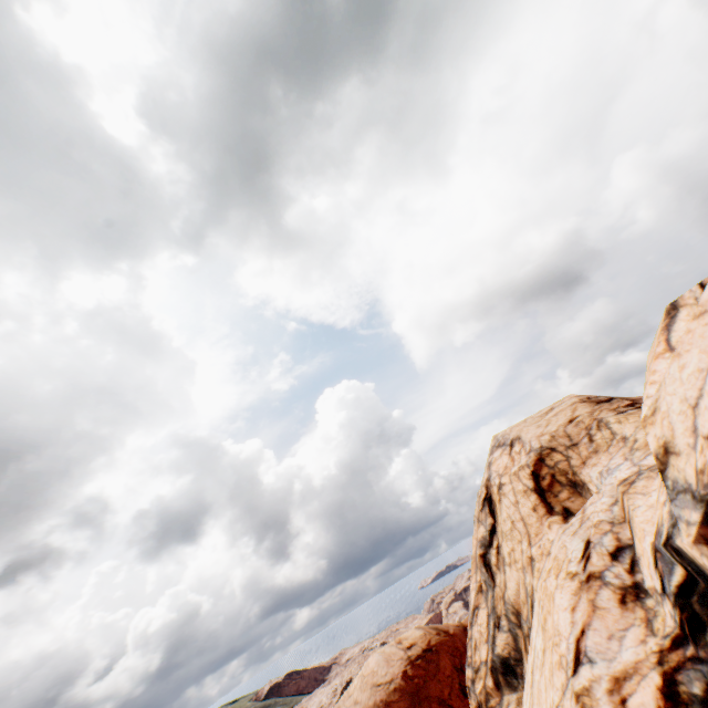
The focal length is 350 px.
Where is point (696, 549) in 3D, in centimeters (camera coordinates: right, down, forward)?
(585, 334, 605)

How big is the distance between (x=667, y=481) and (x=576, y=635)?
4373 millimetres

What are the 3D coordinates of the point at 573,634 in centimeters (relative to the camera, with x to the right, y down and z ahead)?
(503, 642, 810)

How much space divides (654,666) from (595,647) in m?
1.16

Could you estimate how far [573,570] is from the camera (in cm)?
943

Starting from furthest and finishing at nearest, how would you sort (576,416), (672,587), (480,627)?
(480,627)
(576,416)
(672,587)

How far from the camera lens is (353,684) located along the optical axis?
20219 millimetres

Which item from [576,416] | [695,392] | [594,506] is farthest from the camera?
[576,416]

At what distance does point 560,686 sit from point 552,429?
8112 mm

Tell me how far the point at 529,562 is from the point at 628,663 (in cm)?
593

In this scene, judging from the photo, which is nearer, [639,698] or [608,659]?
[639,698]

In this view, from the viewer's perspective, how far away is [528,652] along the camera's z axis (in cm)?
1242

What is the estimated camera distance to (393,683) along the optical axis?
18844 mm

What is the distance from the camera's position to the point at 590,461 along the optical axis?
11.7m

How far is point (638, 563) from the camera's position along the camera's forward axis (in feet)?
27.1

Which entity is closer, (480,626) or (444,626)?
(480,626)

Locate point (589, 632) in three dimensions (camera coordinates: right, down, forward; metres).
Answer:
(5.17, 6.12, 7.78)

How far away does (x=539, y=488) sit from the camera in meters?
13.1

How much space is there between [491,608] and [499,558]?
6.79 feet

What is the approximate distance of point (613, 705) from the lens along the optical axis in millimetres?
6492

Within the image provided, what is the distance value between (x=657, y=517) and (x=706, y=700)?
2.91 metres

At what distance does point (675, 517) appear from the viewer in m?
6.73
